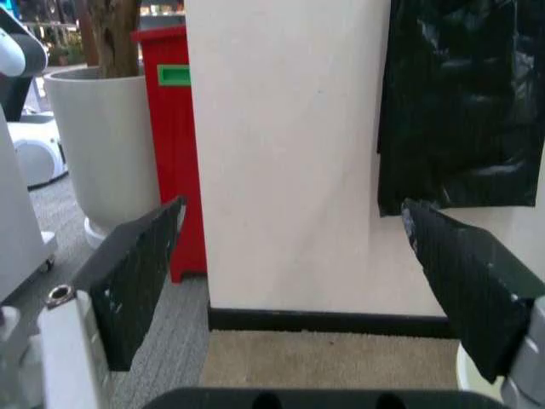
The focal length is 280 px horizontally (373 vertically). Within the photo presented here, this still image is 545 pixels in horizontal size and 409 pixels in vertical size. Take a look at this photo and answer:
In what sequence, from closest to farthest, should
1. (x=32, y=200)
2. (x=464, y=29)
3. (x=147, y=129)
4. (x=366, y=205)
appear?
(x=464, y=29) < (x=366, y=205) < (x=147, y=129) < (x=32, y=200)

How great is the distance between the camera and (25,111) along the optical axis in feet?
5.453

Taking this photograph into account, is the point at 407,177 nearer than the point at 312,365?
Yes

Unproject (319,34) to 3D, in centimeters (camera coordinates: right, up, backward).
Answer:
(9.4, 24.7, -54.0)

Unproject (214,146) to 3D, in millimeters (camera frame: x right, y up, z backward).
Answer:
(-130, 95, -625)

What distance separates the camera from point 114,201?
862mm

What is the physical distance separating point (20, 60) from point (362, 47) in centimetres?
167.5

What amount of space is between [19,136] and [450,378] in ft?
6.519

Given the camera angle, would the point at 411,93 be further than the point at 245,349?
No

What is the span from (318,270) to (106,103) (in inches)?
26.78

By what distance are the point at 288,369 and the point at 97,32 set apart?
946 mm

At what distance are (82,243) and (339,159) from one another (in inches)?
41.05

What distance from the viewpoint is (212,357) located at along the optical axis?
0.714 meters

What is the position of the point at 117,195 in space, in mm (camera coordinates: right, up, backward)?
(-481, 17, -855)

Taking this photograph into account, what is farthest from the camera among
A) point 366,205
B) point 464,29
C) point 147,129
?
point 147,129

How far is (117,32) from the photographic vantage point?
85.9cm

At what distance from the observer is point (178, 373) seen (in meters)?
0.685

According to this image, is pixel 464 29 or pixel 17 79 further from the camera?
pixel 17 79

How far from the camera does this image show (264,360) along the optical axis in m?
0.705

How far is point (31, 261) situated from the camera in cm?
84.2

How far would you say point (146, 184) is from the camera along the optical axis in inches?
34.34

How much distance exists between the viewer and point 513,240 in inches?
25.74
